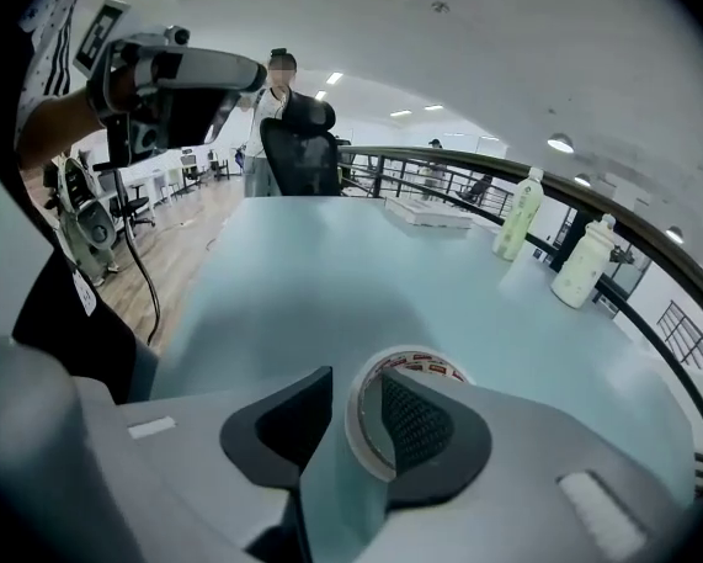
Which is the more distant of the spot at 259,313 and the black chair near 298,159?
The black chair near 298,159 sits farther back.
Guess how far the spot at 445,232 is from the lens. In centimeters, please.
It's 46.5 centimeters away.
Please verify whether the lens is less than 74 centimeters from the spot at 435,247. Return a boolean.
True
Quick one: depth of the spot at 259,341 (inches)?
6.4 inches, roughly.
